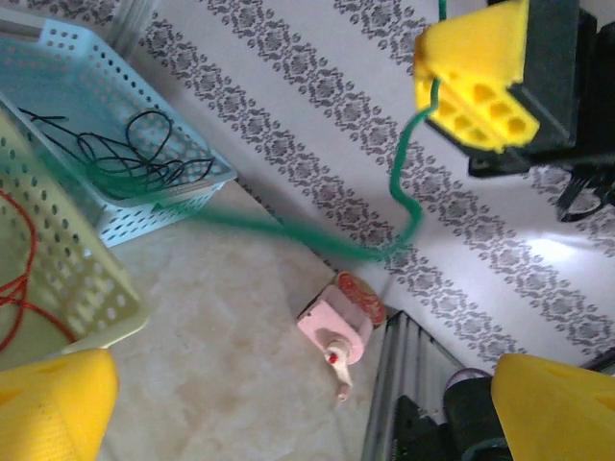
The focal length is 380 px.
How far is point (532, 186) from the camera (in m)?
0.579
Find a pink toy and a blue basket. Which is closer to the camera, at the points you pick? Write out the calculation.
Pink toy: at (333, 322), depth ≈ 45.7 cm
Blue basket: at (67, 74), depth ≈ 51.5 cm
Compare the depths: 45.7 < 51.5
Answer: pink toy
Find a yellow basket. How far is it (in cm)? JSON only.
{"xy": [80, 283], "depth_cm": 28.1}
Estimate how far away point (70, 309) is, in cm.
29.2
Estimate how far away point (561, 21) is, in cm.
14.9
